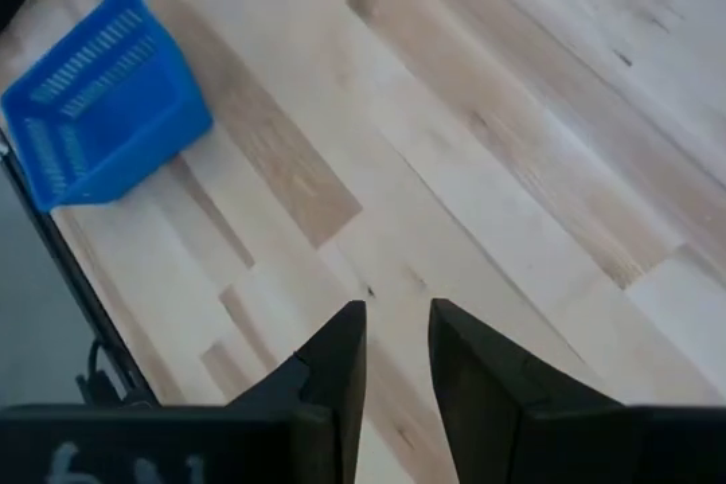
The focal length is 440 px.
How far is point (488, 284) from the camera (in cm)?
28.9
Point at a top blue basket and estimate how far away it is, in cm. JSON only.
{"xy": [105, 112], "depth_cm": 41.0}
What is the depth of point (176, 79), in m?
0.34
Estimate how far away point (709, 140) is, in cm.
24.9
